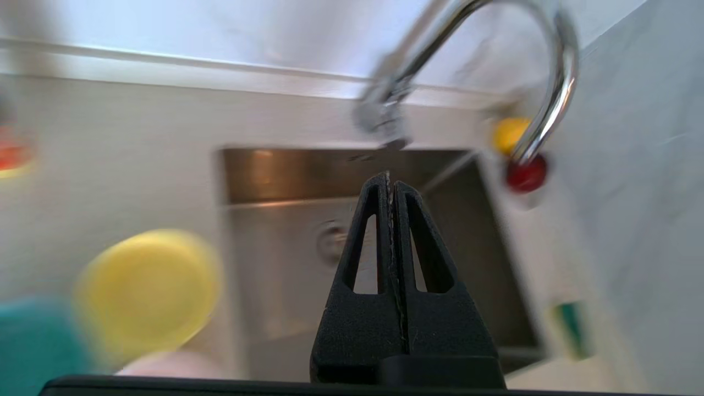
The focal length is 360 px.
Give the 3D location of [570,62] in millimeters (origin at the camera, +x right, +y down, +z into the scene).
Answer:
(204, -132, 336)

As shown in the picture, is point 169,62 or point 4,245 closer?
point 4,245

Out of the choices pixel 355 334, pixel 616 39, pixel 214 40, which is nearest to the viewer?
pixel 355 334

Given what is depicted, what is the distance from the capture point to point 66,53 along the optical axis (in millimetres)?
410

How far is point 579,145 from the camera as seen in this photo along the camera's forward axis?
0.67m

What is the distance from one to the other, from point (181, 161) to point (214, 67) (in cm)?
13.6

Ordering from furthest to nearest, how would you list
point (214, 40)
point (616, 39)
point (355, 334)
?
point (616, 39) → point (214, 40) → point (355, 334)

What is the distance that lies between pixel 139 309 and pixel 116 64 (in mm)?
300

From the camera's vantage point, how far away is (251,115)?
1.768 ft

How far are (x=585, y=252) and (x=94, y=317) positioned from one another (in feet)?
2.48

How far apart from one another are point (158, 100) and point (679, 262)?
803 millimetres

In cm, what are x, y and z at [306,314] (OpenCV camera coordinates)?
(-8.9, 21.0, 66.1)

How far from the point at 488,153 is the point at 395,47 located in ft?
1.07

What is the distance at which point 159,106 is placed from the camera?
1.581 feet

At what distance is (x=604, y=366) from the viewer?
2.048 ft

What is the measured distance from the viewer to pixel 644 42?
57.7 cm

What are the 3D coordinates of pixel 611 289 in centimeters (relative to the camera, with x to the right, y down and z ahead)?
(45.5, 15.5, 62.7)

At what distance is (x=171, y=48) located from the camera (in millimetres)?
438

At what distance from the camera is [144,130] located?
460 mm

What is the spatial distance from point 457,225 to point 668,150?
1.223ft

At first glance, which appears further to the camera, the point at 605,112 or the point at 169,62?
the point at 605,112

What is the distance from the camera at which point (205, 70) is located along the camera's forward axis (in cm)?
48.2

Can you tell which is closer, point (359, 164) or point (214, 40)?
point (214, 40)
